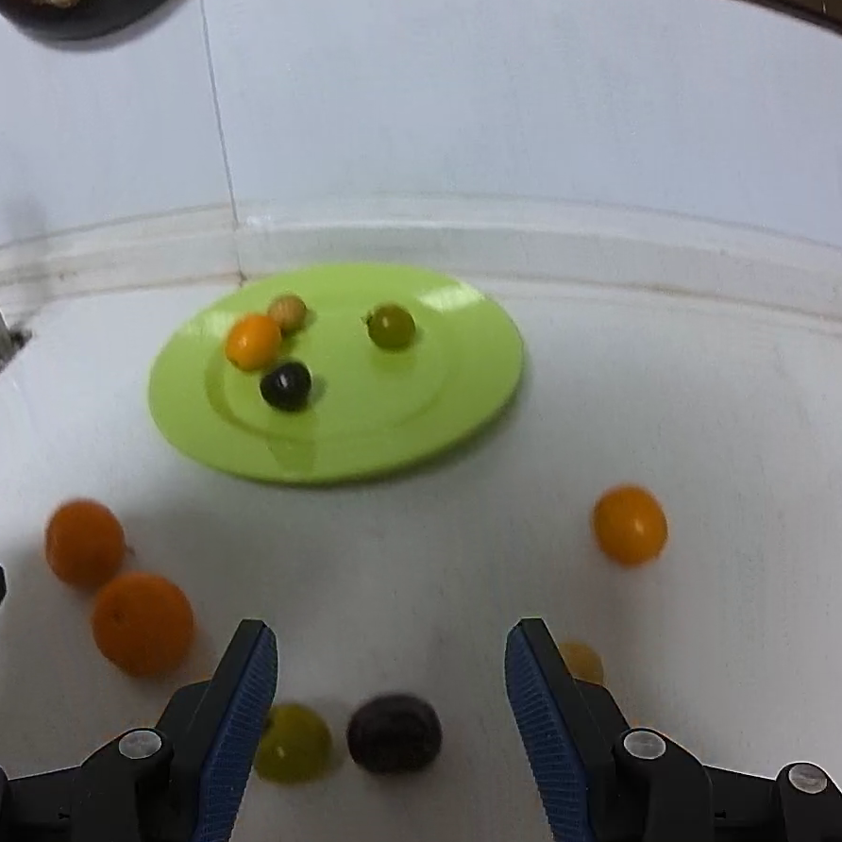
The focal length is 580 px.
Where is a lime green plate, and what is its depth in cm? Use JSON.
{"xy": [459, 403], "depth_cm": 29.5}
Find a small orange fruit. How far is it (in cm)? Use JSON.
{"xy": [630, 524], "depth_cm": 22.1}
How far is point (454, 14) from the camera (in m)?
0.296
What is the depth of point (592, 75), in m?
0.313
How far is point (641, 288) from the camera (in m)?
0.408
